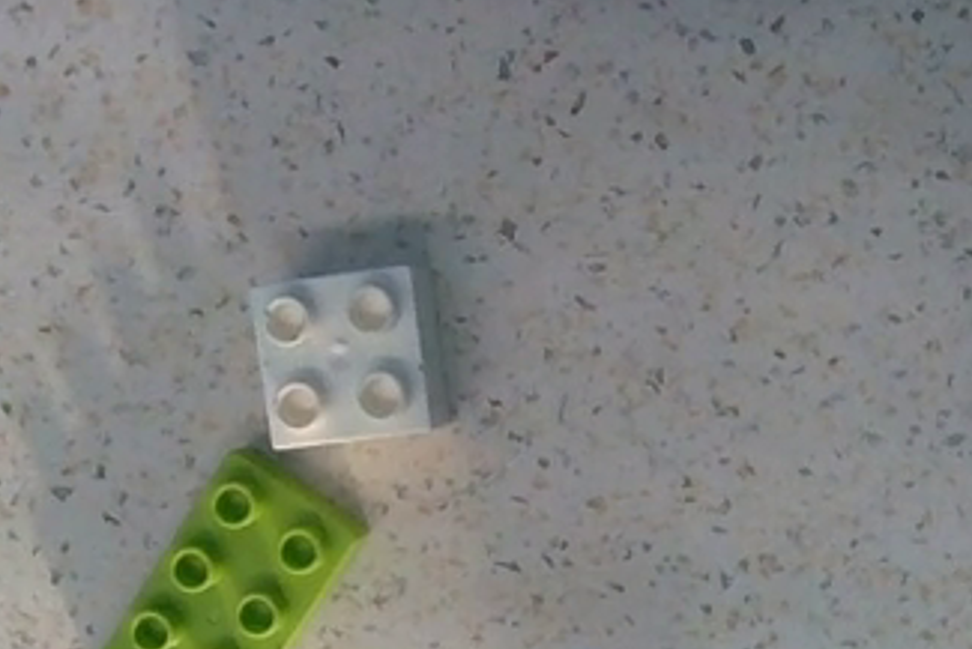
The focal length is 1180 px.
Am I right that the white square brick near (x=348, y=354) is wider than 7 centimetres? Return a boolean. false
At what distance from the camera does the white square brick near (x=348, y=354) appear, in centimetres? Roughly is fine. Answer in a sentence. From where the picture was taken, the white square brick near (x=348, y=354) is about 22 centimetres away.
